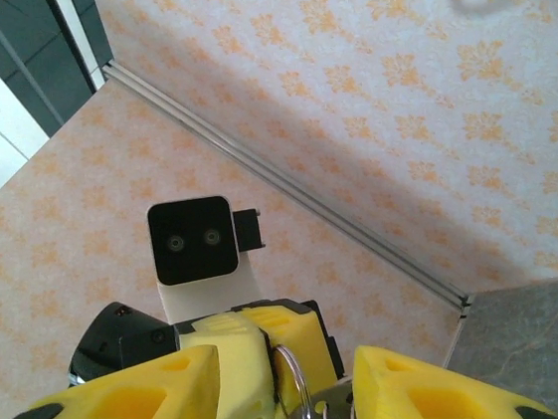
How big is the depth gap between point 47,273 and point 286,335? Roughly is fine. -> 62 cm
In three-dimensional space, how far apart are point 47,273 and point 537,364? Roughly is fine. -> 85 cm
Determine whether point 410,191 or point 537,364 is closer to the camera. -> point 537,364
